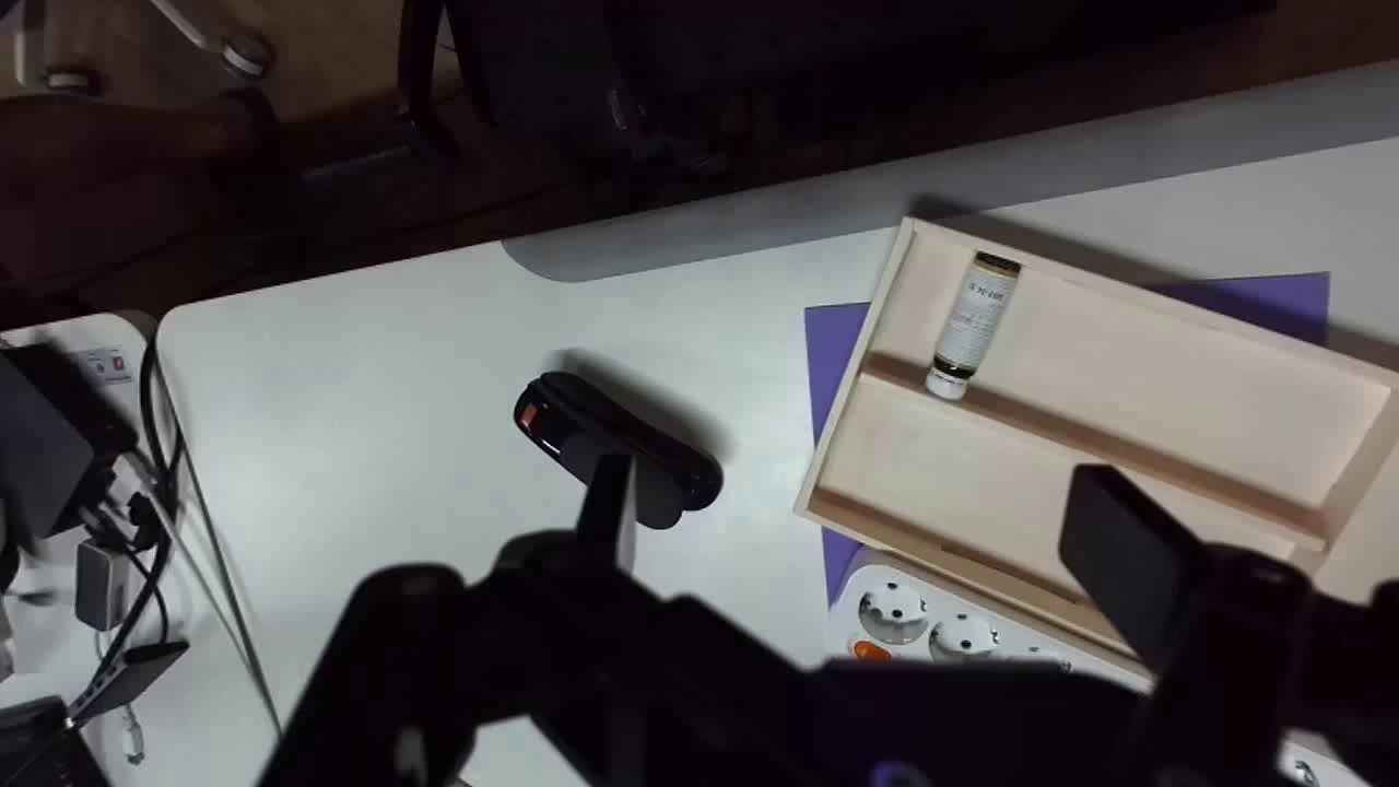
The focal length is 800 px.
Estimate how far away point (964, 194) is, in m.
0.414
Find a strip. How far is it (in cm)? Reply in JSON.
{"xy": [848, 633], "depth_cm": 47.7}
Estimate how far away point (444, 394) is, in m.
0.540
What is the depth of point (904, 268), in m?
0.419
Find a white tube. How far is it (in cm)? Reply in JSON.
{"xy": [977, 313], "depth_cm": 39.4}
